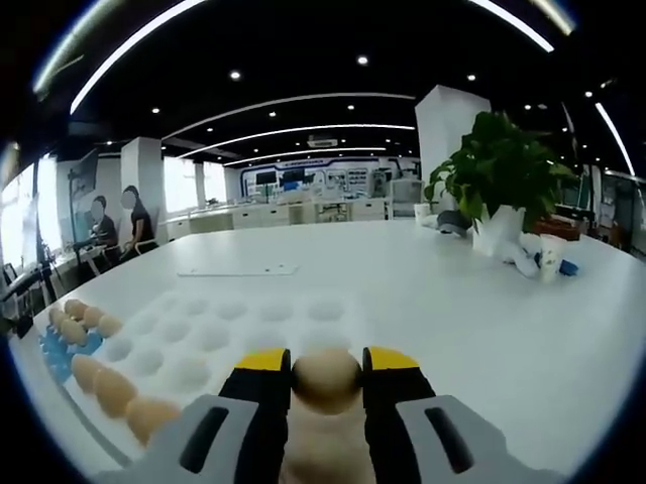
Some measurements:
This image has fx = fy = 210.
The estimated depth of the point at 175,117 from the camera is 282 cm.
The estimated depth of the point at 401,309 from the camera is 27 cm.
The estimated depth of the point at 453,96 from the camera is 224 cm.
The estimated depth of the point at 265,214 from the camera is 266 cm.
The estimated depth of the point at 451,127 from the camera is 241 cm.
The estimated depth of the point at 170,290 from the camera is 35 cm.
